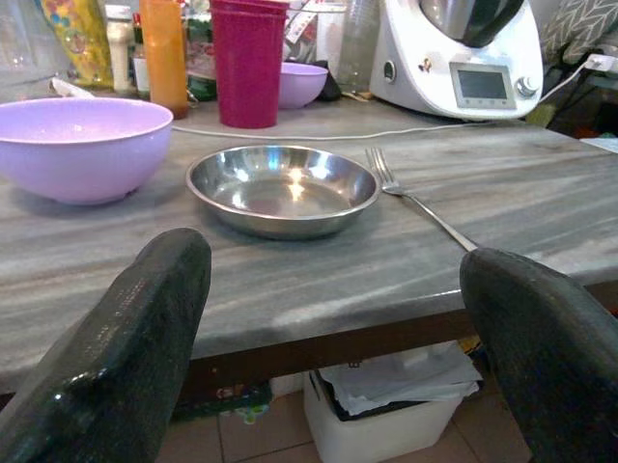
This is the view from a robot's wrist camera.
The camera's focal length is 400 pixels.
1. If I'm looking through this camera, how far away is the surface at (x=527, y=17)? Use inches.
~28.9 in.
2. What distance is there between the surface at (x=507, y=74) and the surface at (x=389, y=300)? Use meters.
~0.629 m.
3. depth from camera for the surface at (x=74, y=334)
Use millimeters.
~60 mm.
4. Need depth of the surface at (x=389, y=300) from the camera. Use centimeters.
~24.3 cm.
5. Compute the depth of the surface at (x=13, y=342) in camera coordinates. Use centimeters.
~19.1 cm.
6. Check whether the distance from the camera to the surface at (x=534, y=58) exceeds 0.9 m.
No.
